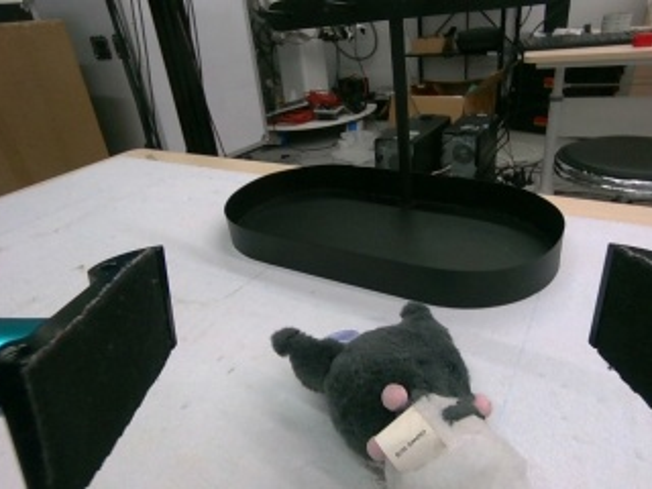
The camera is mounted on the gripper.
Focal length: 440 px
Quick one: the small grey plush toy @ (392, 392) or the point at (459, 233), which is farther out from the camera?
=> the point at (459, 233)
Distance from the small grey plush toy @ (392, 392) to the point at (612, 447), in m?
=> 0.11 m
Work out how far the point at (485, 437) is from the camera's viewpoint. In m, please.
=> 0.15 m
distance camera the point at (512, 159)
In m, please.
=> 2.28 m
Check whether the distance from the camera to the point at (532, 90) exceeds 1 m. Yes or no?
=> yes
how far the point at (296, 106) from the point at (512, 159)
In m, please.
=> 1.42 m
